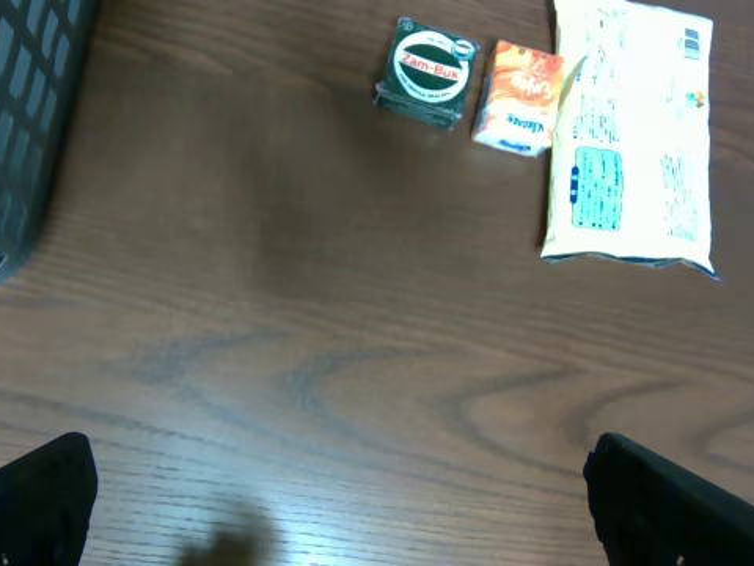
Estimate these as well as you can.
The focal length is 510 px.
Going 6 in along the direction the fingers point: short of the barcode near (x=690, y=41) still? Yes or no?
yes
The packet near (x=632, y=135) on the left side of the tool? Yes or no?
no
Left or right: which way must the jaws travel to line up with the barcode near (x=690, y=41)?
right
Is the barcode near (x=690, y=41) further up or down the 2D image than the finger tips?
up
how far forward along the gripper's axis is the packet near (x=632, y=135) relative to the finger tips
0.304 m
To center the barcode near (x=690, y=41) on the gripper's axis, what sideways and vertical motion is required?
0.264 m to the right; 0.069 m up
